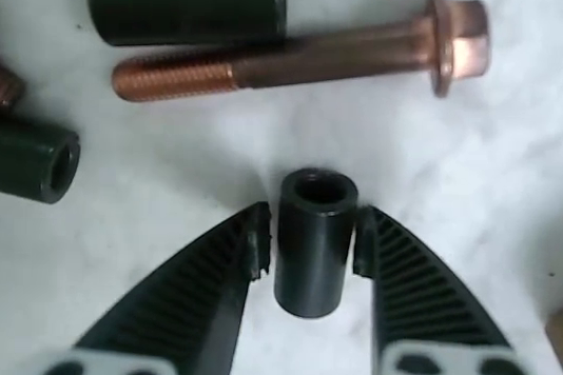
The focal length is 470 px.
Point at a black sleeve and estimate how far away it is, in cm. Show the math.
Pixel: (315, 239)
Opposite edges: (278, 240), (349, 245)
Size in pixels = √((349 - 278)² + (245 - 240)²) = 71 px
True size ≈ 1.7 cm
Depth = focal length × true size / size in pixels = 470 × 1.7 / 71 = 11.3 cm
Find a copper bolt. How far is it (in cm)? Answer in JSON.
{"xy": [348, 57], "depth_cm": 8.5}
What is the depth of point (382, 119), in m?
0.098
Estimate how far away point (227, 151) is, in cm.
10.5
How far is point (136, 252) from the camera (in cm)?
12.2
